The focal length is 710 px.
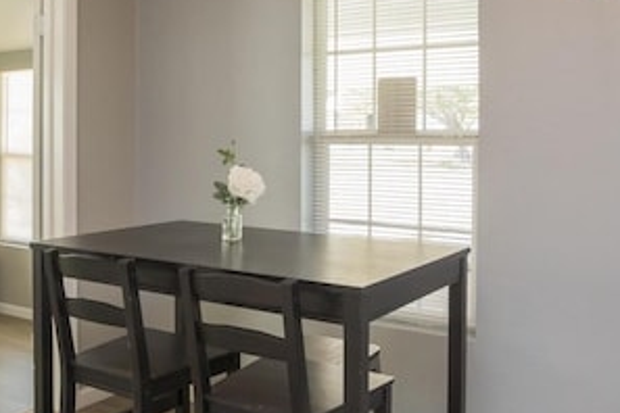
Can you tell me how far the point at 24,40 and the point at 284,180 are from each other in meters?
2.94

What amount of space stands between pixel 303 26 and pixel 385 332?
1374 millimetres

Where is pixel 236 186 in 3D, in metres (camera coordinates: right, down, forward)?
(-0.26, -0.07, 2.48)

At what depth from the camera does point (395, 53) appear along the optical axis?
300cm

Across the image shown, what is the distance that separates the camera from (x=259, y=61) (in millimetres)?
3291

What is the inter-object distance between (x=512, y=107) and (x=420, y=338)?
0.99 meters

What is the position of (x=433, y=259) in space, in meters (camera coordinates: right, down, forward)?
(0.36, 0.15, 2.21)

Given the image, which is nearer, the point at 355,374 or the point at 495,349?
the point at 355,374

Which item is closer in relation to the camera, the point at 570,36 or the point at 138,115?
the point at 570,36

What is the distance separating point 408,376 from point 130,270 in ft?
4.67

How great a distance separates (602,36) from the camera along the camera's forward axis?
2.52 m

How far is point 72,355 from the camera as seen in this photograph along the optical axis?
7.51 feet

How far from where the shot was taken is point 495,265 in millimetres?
2814

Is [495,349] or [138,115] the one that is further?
[138,115]

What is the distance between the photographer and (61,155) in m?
3.36

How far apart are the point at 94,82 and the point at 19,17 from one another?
5.74ft

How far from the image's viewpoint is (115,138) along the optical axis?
362cm

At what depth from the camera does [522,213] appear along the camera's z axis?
274 centimetres

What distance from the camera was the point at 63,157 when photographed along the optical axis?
3356mm

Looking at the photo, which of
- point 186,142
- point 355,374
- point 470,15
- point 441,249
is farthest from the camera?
point 186,142

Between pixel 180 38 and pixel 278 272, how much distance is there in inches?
76.8

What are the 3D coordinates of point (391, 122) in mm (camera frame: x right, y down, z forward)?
(342, -366, 3039)

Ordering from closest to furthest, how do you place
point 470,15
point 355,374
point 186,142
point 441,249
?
point 355,374
point 441,249
point 470,15
point 186,142
